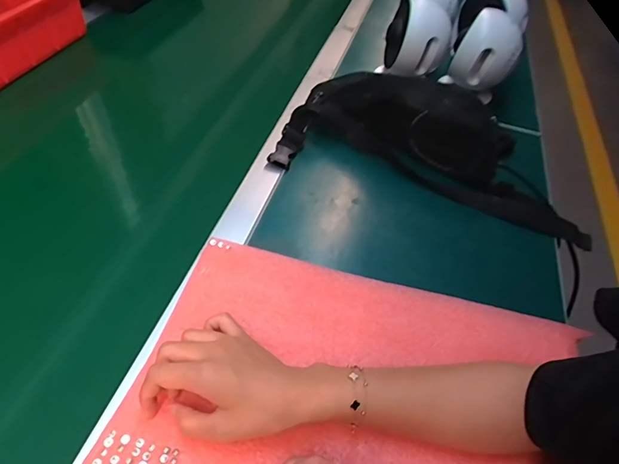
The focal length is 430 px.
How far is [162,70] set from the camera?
129.6cm

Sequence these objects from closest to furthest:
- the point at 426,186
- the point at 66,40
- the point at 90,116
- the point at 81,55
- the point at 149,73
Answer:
the point at 426,186, the point at 66,40, the point at 81,55, the point at 90,116, the point at 149,73

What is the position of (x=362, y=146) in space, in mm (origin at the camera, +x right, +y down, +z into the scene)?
(73, -119, 593)

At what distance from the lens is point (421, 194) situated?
21.48 inches

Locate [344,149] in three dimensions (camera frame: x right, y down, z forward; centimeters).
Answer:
(4.9, -11.6, 59.8)

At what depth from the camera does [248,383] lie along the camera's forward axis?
1.012ft

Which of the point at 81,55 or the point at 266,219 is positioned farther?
the point at 81,55

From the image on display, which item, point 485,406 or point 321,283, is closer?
point 485,406

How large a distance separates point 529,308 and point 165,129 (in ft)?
4.500

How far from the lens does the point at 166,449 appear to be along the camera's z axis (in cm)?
31.8

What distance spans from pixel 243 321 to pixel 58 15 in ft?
1.954

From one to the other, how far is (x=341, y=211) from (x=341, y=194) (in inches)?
1.06

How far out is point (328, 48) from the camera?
0.808 m

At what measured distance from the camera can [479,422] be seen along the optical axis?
31.9 centimetres

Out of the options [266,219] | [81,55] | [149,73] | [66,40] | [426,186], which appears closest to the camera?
[266,219]

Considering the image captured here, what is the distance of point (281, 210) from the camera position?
19.99 inches

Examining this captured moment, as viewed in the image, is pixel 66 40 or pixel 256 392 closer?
pixel 256 392

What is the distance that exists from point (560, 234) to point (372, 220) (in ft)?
0.742

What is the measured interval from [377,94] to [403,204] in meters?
0.159

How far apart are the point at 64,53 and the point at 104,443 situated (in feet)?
2.246

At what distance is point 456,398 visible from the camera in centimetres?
32.1

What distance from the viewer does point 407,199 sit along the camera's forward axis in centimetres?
54.0

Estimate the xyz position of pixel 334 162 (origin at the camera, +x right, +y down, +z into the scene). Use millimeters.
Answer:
(34, -95, 582)
